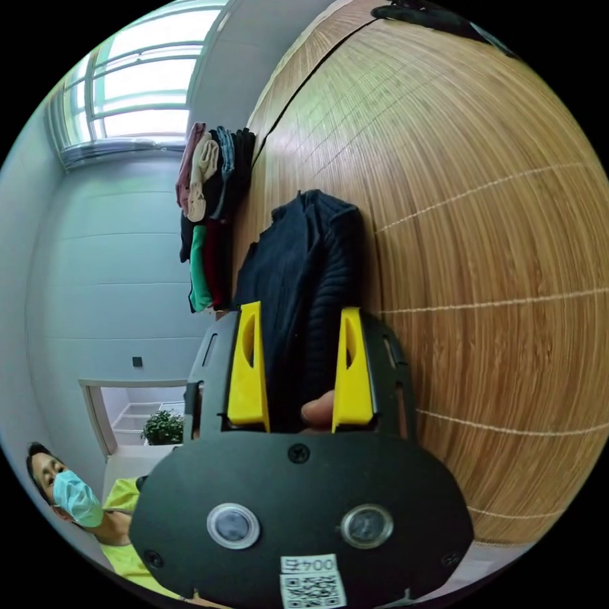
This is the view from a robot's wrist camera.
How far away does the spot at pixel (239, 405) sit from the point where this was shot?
6.1 centimetres.
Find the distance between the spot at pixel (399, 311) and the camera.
11.5 centimetres.
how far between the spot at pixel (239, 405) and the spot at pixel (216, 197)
72.9 centimetres.
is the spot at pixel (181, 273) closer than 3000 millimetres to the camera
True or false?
True.
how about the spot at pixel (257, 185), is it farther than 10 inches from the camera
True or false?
True.
